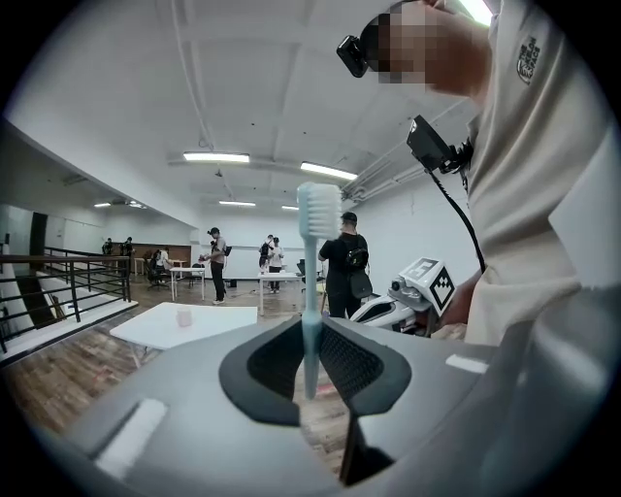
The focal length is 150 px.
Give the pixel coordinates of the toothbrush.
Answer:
[310,268]

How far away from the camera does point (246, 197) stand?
480.2 centimetres

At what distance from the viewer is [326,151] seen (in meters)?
3.108

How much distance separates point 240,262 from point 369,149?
5.821 meters

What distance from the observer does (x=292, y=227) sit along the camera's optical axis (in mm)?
6373

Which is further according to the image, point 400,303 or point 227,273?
point 227,273

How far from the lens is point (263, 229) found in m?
5.962

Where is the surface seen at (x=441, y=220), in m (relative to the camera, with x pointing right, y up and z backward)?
(2.519, 0.470, -2.208)

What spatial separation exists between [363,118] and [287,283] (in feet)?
18.135

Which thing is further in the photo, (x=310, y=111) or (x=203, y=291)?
(x=203, y=291)

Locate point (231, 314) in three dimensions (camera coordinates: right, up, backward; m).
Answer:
(-0.551, -0.497, -0.913)

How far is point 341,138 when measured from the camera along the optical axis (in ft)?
8.730

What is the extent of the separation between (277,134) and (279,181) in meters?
1.827

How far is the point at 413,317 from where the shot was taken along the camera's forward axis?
0.599ft

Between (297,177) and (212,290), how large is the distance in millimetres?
4284

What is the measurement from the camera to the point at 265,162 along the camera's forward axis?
10.722ft

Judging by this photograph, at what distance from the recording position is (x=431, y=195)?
2.369 m

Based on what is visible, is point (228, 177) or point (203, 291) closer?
point (203, 291)
